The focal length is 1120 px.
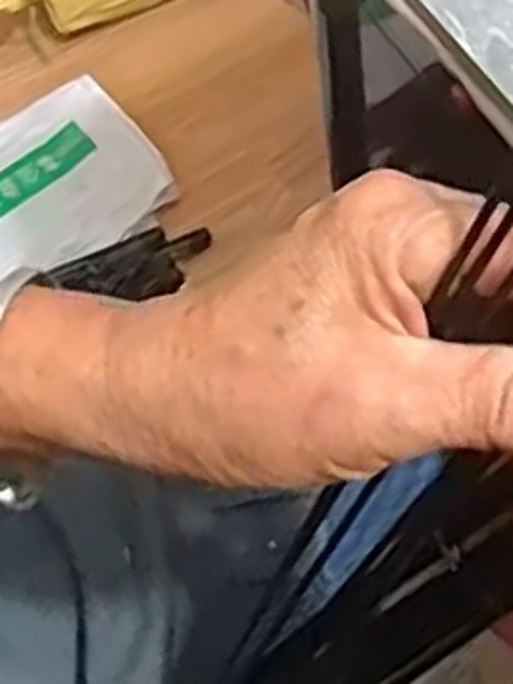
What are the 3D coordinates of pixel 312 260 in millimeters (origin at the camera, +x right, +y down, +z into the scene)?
(13, -19, 257)

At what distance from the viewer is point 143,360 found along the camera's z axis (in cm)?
27.0

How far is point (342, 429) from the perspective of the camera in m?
0.252

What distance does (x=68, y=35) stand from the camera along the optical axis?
4.739ft

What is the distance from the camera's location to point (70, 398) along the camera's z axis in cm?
28.0

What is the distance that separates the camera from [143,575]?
504 millimetres

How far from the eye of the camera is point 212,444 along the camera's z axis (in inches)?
10.42

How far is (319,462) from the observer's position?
10.11 inches

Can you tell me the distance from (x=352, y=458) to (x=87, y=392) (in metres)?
0.067

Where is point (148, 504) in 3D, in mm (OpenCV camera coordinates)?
(-45, 68, 511)

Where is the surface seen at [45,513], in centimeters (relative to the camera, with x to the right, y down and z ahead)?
(-8.8, 7.1, 50.9)

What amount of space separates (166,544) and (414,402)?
278 mm

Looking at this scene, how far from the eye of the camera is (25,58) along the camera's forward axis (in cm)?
143.8

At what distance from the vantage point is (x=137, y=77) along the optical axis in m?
1.440
